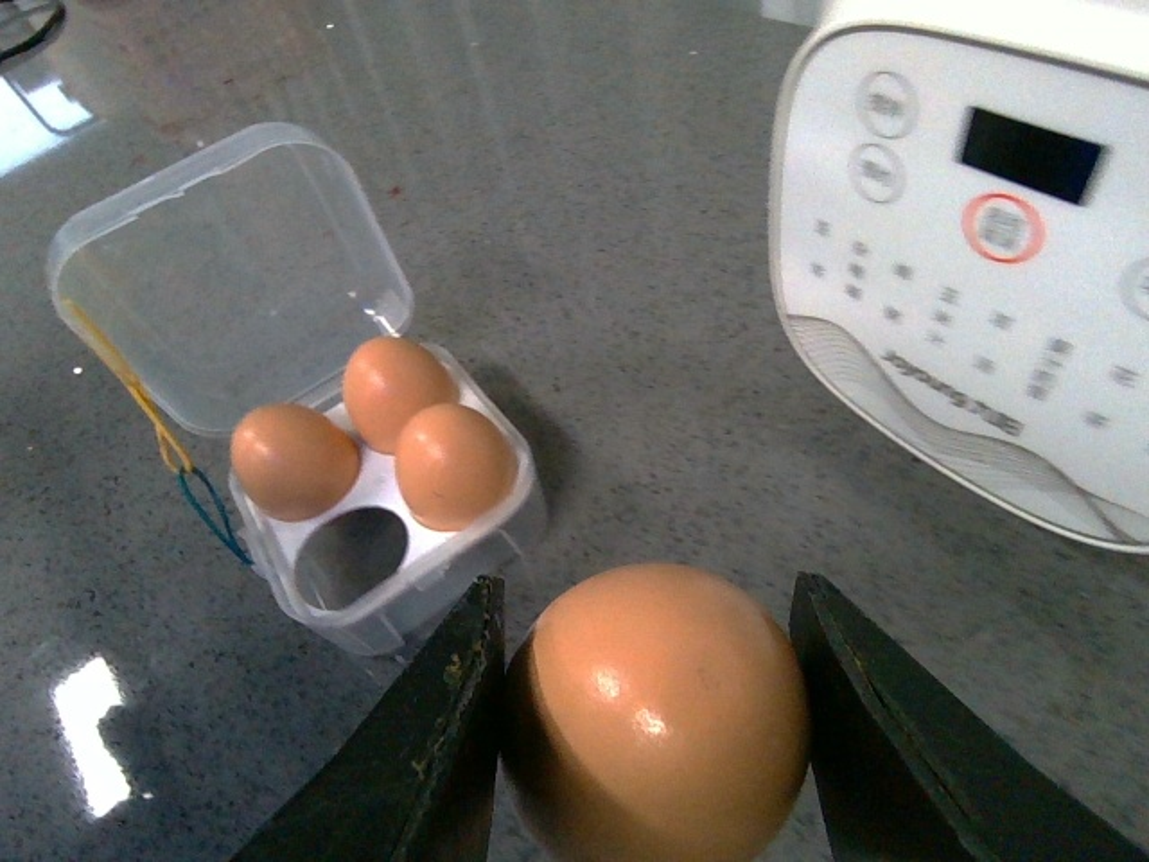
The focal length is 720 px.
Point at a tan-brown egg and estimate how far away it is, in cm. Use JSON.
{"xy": [392, 378], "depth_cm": 26.6}
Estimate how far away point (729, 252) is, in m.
0.354
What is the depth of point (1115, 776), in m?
0.190
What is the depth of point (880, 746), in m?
0.071
